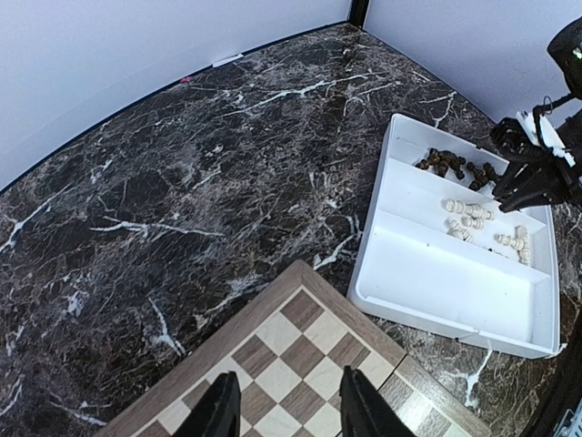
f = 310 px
**sideways move needed to align with the white tray at (421, 278), in cm? Round it. Reply in plain English.**
15 centimetres right.

**How far must the end effector move forward until its tips are level with the white tray at (421, 278), in cm? Round it. Reply in plain English.**
Looks like 21 centimetres.

